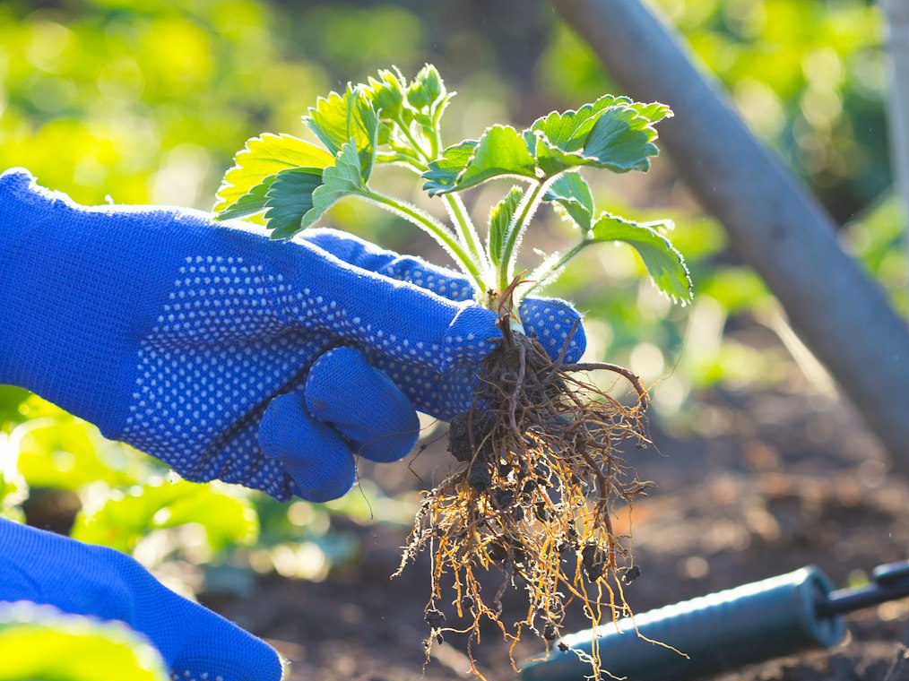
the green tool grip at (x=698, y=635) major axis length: 0.120 m
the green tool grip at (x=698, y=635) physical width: 0.027 m
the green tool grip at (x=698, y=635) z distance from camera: 0.937 m
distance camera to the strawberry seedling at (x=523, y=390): 0.853 m
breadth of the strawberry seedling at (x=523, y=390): 0.161 m
